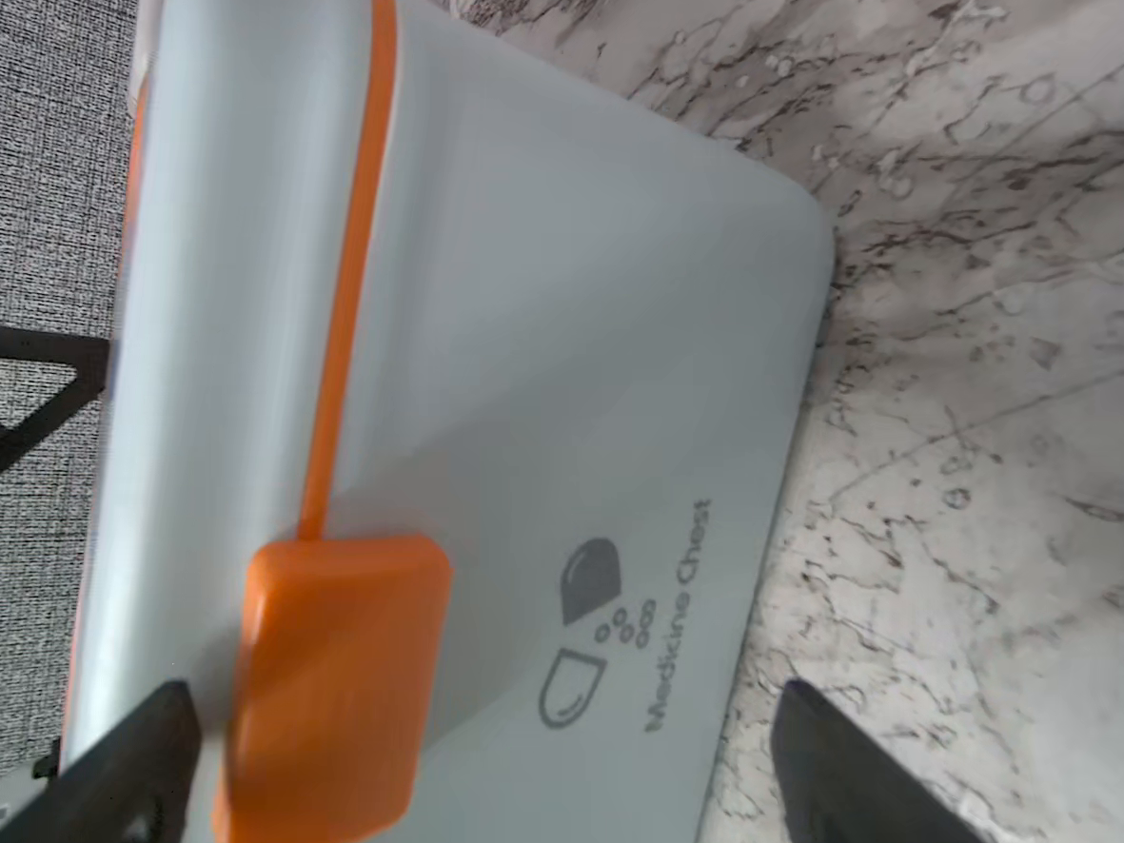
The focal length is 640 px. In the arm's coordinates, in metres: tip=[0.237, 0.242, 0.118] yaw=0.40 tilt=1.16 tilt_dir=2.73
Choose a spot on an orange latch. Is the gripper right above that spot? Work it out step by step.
Orange latch: pixel (332, 695)
Going straight down, the gripper lands at: (875, 662)
Offset right in the image ≈ -0.013 m
Offset up in the image ≈ 0.003 m
Image right, in the arm's axes = (cos(yaw), sin(yaw)) = (cos(0.40), sin(0.40)) = (0.921, 0.389)
Image up, in the arm's axes = (-sin(yaw), cos(yaw)) = (-0.389, 0.921)
Move = offset right * image right + offset up * image up = -0.013 * (0.921, 0.389) + 0.003 * (-0.389, 0.921) = (-0.013, -0.002) m
New position = tip + move = (0.237, 0.242) + (-0.013, -0.002) = (0.224, 0.240) m
Distance to move = sqrt((-0.013)^2 + (-0.002)^2) = 0.013 m
Lined up (within 0.02 m)? 0.013 < 0.02, so yes
